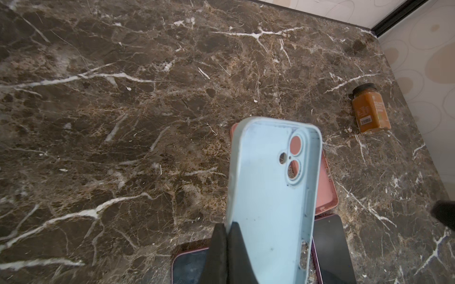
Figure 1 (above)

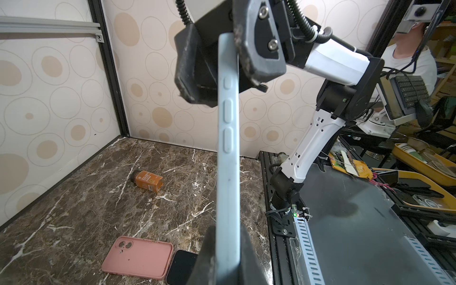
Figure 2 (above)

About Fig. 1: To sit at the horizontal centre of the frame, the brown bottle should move left.
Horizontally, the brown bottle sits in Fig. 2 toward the left.
